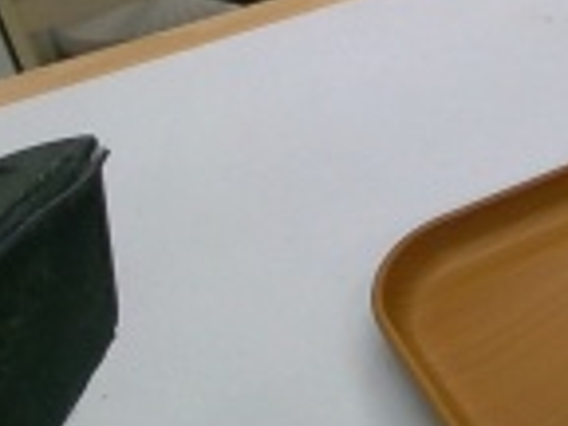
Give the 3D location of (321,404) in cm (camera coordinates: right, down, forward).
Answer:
(1.1, 4.8, 22.5)

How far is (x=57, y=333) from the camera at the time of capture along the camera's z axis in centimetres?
8.8

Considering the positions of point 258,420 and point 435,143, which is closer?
point 258,420

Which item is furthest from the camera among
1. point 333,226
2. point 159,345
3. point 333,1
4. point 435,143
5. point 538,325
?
point 333,1

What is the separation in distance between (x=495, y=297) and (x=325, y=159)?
0.350 feet

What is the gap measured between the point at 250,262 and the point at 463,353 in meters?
0.084

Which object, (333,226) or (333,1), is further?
(333,1)

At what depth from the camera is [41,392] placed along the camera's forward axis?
0.281ft

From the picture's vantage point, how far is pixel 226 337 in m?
0.255

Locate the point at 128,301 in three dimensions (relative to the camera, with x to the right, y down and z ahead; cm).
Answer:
(-4.7, 2.7, 28.1)

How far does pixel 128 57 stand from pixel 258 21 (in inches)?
3.04

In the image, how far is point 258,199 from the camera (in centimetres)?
31.2

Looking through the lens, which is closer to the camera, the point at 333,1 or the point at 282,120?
the point at 282,120

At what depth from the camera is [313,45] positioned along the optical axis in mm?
414

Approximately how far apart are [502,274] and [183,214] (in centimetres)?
12.3

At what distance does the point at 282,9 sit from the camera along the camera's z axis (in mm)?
514

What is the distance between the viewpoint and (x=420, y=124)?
329mm

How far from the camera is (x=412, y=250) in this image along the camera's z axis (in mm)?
248

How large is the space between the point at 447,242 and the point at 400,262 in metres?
0.019

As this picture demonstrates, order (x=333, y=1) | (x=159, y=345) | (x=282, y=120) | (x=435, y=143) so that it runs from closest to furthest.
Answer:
(x=159, y=345) → (x=435, y=143) → (x=282, y=120) → (x=333, y=1)

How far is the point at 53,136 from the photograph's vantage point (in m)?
0.394

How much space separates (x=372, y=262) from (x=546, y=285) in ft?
0.182

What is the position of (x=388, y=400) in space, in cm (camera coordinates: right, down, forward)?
(2.7, 4.7, 22.0)
